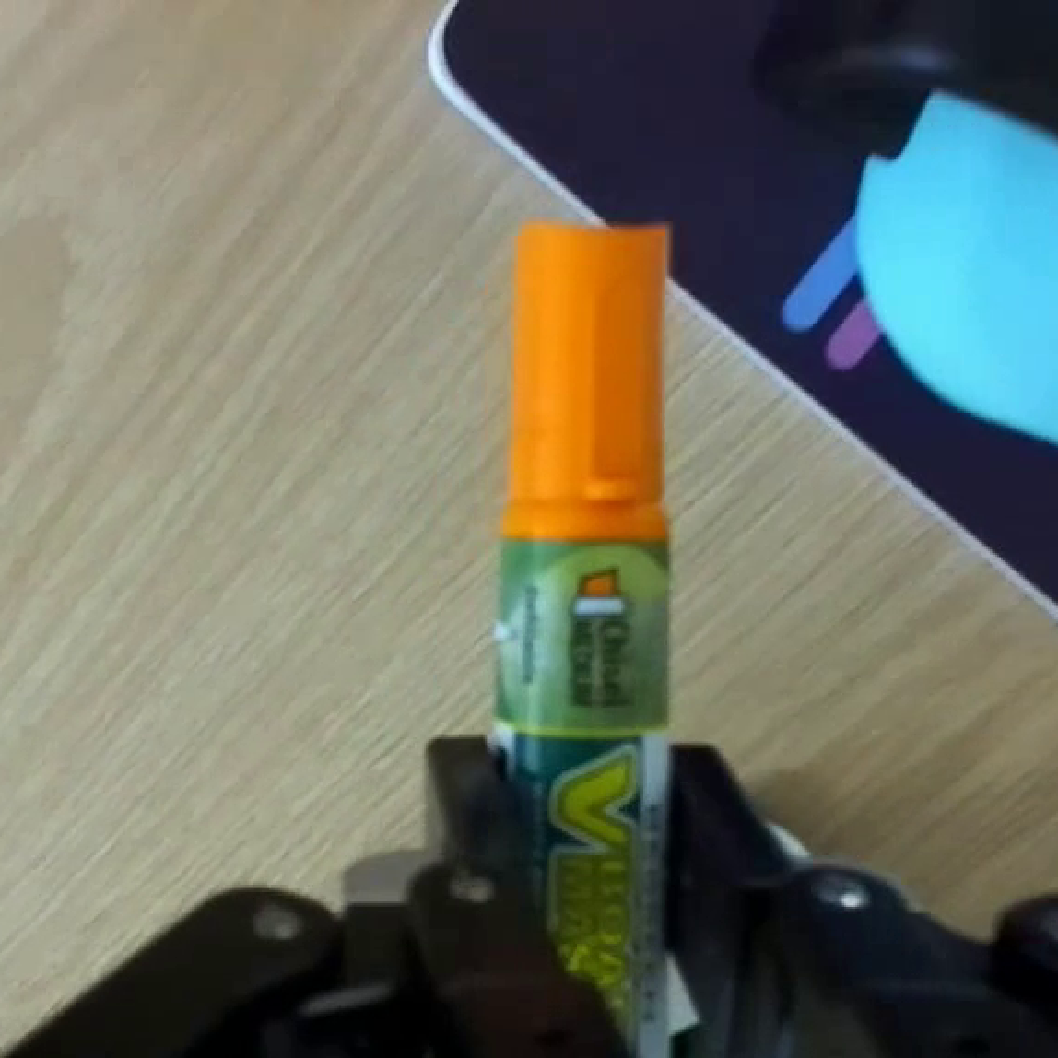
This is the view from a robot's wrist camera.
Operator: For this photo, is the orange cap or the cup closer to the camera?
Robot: The orange cap.
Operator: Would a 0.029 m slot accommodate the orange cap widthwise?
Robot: Yes.
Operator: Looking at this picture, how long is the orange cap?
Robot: 0.035 m.
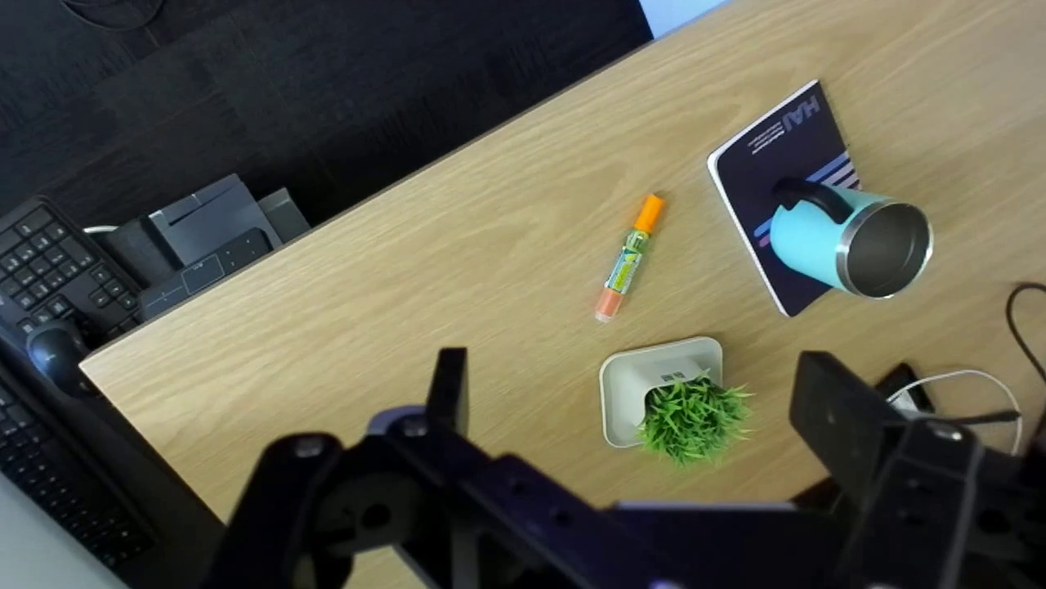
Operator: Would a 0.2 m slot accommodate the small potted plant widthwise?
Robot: Yes.
